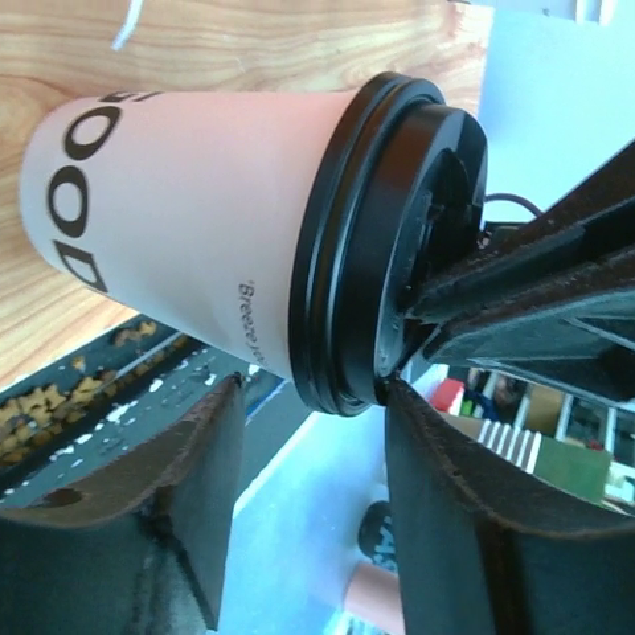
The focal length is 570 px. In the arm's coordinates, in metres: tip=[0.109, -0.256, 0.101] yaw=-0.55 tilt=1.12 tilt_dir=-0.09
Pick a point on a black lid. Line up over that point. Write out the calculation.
Black lid: pixel (392, 214)
Going straight down, the gripper lands at: (51, 305)
Offset right in the image ≈ -0.003 m
Offset up in the image ≈ 0.050 m
Image right, in the arm's axes = (cos(yaw), sin(yaw)) = (cos(-0.55), sin(-0.55)) = (0.853, -0.523)
Image up, in the arm's axes = (-sin(yaw), cos(yaw)) = (0.523, 0.853)
Move = offset right * image right + offset up * image up = -0.003 * (0.853, -0.523) + 0.050 * (0.523, 0.853) = (0.024, 0.044) m
Target = tip + move = (0.109, -0.256) + (0.024, 0.044) = (0.133, -0.212) m
Length of the move = sqrt(0.024^2 + 0.044^2) = 0.050 m
Lined up to begin with (within 0.02 m)? 0.050 >= 0.02, so no
